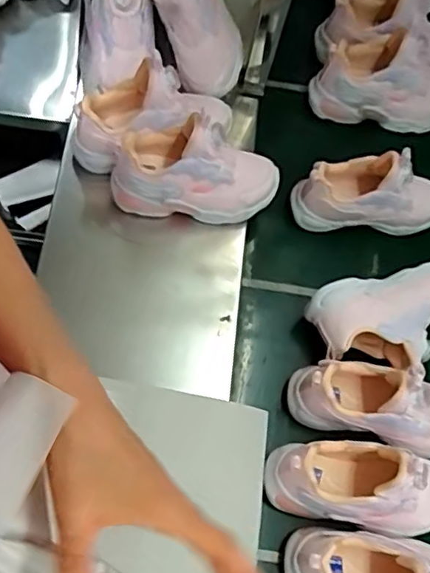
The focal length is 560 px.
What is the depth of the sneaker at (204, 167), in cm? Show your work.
Edges: (115, 160), (279, 179)
Actual size parallel to the image plane ≈ 19.0 cm
Size in pixels = sqrt((279 - 115)^2 + (179 - 160)^2) = 165 px
Distance from the camera = focal length * actual size / size in pixels = 560 * 19.0 / 165 = 64.5 cm
